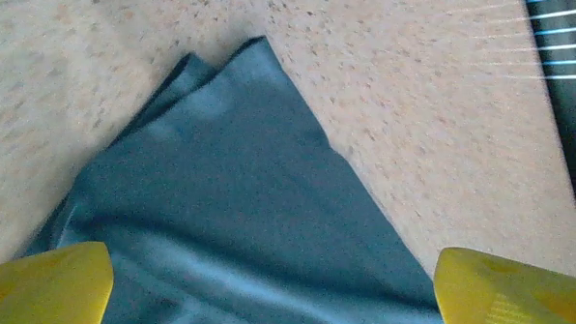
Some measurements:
Question: What's the distance between the gripper's fingertips and the fabric seen at 252,249, in metres? Roughly is fine. Reply in plain English.
Answer: It measures 0.13 metres.

